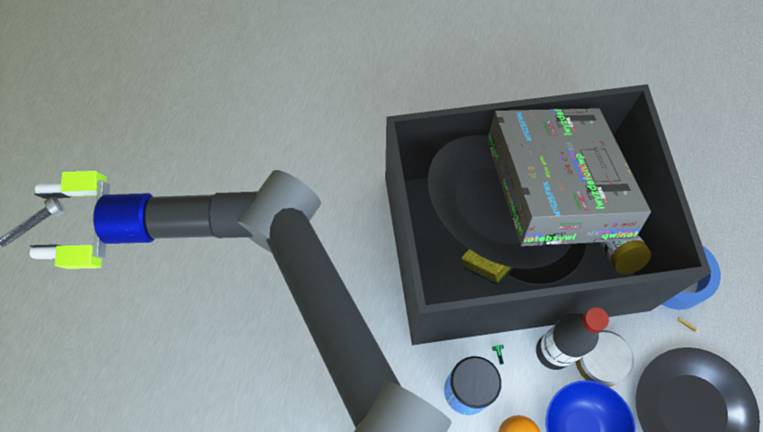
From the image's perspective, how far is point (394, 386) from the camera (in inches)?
21.71

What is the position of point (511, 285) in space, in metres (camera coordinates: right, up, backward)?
(0.218, -0.117, -1.125)

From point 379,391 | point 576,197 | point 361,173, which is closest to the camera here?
point 379,391

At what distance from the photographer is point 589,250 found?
114.8 cm

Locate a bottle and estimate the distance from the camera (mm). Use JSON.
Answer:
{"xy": [570, 338], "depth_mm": 932}

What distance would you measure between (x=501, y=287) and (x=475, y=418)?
21.8 centimetres

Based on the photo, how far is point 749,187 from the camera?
1196 mm

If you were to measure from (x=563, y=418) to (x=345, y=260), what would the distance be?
0.430 m

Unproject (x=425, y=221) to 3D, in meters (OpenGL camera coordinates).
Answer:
(0.076, -0.010, -1.167)

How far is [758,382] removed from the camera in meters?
1.071

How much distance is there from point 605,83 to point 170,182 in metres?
0.828

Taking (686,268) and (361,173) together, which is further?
(361,173)

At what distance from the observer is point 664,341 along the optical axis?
3.590 feet

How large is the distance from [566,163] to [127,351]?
0.744 m

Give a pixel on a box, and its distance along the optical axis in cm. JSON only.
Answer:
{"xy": [565, 177], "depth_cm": 91.0}

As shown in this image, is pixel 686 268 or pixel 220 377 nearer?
pixel 686 268

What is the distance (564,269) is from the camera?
1107 millimetres

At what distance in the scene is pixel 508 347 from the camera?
1090mm

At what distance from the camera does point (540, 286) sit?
1.124 m
